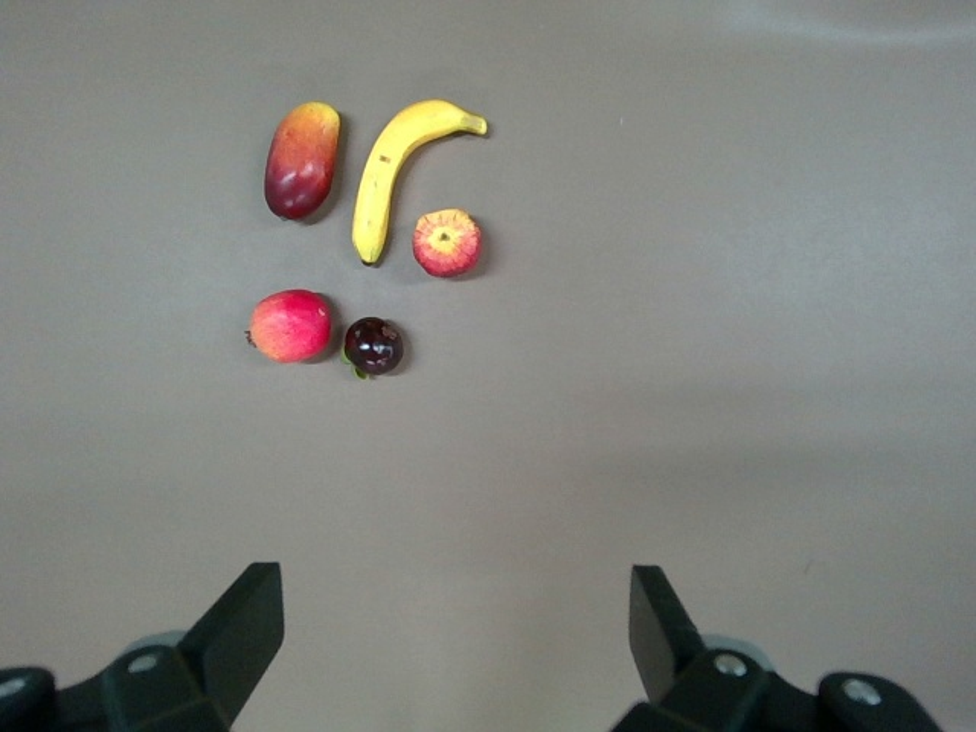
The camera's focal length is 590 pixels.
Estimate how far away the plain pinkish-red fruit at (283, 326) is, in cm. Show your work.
True size ≈ 7.7 cm
Edge pixels: (250, 326), (330, 326)
Size in the image = 330 − 250 = 80 px
Distance from the camera = focal length × true size ÷ size in the image = 590 × 7.7 ÷ 80 = 56.8 cm
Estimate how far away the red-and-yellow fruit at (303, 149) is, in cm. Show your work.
True size ≈ 11.8 cm
Edge pixels: (290, 218), (313, 101)
Size in the image = √((313 − 290)² + (218 − 101)²) = 119 px
Distance from the camera = focal length × true size ÷ size in the image = 590 × 11.8 ÷ 119 = 58.5 cm
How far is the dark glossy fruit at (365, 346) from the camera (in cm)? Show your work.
True size ≈ 6.0 cm
Edge pixels: (343, 346), (403, 346)
Size in the image = 403 − 343 = 60 px
Distance from the camera = focal length × true size ÷ size in the image = 590 × 6.0 ÷ 60 = 59.0 cm
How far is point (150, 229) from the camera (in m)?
0.64
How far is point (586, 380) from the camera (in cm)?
64.4
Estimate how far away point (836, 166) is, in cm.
61.7
